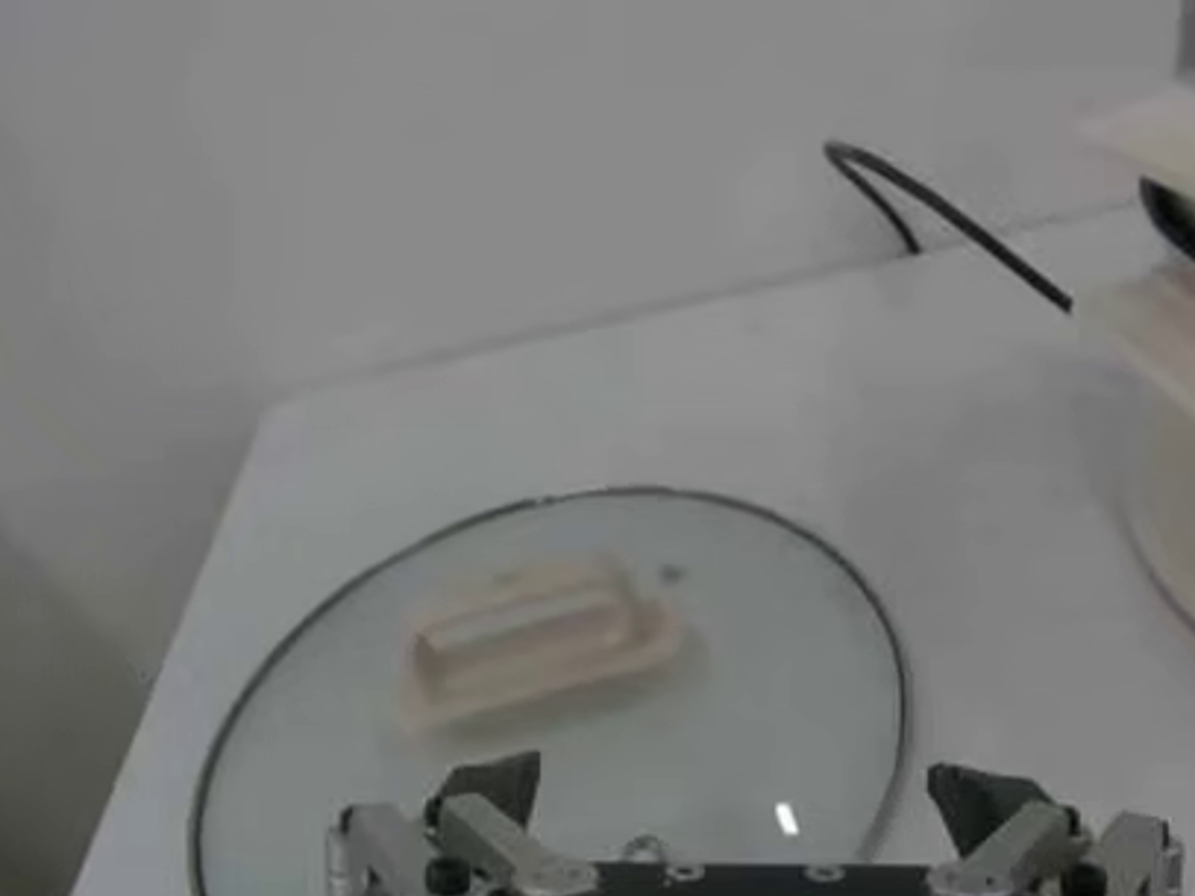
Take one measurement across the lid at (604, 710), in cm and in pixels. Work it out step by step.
True size: about 28.2 cm
Edges: (192, 861), (879, 610)
Size in the image = sqrt((879 - 192)^2 + (861 - 610)^2) = 731 px
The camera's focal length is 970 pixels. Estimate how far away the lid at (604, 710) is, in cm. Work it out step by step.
Depth = focal length * true size / size in the image = 970 * 28.2 / 731 = 37.4 cm
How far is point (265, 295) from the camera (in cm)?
61.5
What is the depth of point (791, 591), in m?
0.416
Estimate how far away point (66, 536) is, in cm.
68.5
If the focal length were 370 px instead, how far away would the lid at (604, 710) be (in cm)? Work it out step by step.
Depth = focal length * true size / size in the image = 370 * 28.2 / 731 = 14.3 cm
